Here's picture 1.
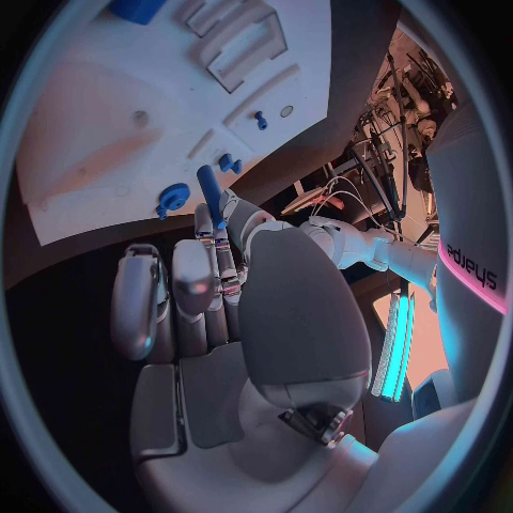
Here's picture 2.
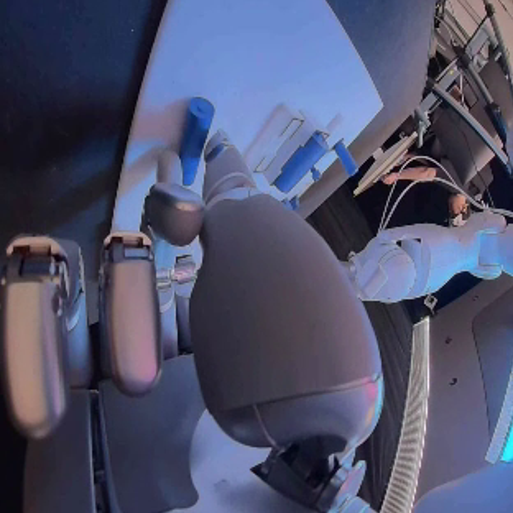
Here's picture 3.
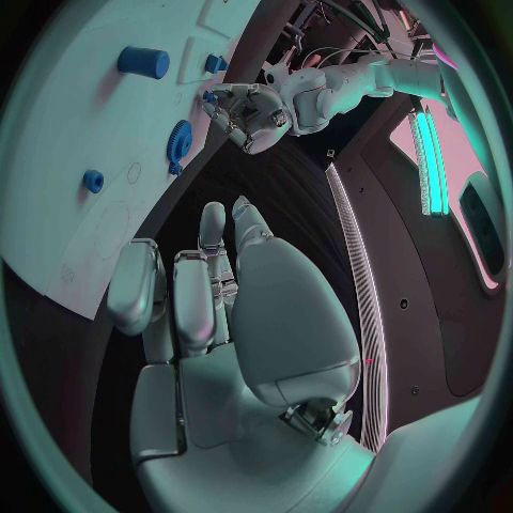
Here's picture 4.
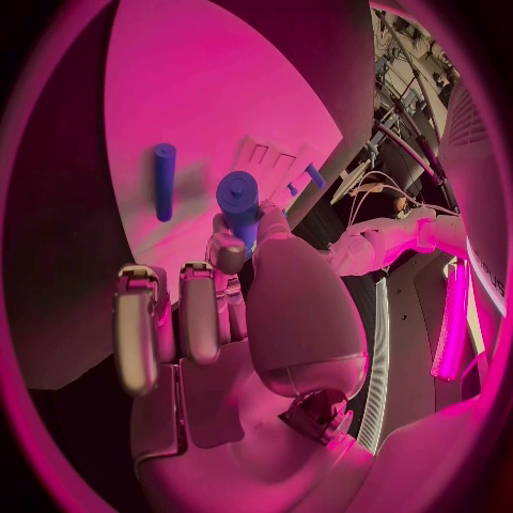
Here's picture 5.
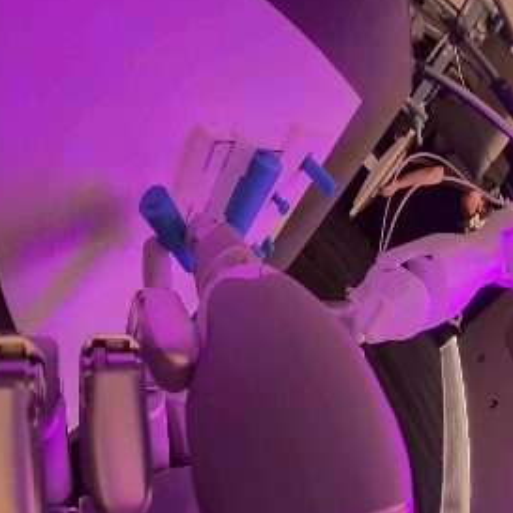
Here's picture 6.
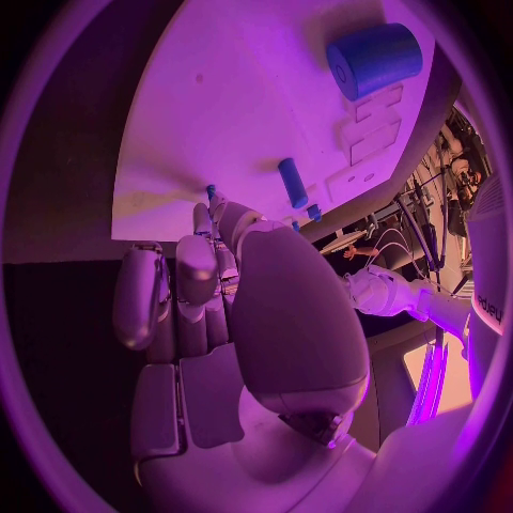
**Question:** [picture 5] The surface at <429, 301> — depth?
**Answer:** 338 mm

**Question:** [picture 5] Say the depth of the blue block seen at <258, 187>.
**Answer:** 172 mm

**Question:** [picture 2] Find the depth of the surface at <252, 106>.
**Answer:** 135 mm

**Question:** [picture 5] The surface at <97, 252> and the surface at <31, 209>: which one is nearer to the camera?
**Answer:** the surface at <31, 209>

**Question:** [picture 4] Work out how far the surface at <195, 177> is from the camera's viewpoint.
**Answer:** 114 mm

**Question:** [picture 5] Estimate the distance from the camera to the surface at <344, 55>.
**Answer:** 214 mm

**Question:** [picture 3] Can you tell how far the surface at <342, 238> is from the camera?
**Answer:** 1767 mm

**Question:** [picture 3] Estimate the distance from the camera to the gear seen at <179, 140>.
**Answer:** 188 mm

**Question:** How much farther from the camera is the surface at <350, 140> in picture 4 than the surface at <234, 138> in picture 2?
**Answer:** 151 mm

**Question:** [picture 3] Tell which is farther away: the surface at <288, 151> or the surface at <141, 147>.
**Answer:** the surface at <288, 151>

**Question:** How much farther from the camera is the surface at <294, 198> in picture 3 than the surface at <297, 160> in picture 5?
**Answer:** 1039 mm

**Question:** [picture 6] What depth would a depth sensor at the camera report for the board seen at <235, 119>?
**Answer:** 85 mm

